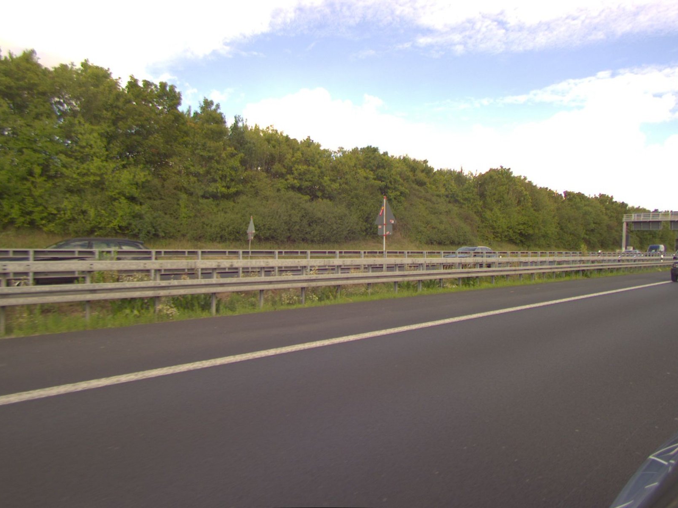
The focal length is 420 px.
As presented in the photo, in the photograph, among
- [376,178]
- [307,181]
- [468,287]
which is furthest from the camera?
[376,178]

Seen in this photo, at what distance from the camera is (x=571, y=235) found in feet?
254

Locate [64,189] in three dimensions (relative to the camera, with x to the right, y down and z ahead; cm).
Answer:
(-1744, -397, 2609)

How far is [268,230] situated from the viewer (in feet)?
113

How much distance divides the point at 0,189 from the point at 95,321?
22181 millimetres

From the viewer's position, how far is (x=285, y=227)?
35595mm

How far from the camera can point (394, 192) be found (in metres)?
49.4

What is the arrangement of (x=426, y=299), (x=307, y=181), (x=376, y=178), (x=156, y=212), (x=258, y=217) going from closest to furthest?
(x=426, y=299), (x=156, y=212), (x=258, y=217), (x=307, y=181), (x=376, y=178)

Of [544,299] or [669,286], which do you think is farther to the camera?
[669,286]

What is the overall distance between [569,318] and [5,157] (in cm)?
2859

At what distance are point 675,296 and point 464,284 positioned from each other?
6724mm

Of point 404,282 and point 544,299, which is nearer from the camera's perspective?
point 544,299

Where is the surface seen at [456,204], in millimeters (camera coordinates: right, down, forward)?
(17222, -6966, 62138)

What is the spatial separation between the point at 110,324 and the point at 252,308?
311cm

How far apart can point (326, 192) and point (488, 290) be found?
2897 centimetres

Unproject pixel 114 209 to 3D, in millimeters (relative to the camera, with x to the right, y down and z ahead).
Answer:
(-14818, -2847, 27238)

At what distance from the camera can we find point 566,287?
55.5 feet

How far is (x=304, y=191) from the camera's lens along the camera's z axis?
40.8 meters

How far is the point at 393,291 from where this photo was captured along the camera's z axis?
530 inches

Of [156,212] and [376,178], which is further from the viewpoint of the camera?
[376,178]

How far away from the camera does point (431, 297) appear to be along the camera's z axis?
12.8 meters

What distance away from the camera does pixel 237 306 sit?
1033 cm

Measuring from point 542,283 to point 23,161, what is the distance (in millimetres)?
29557
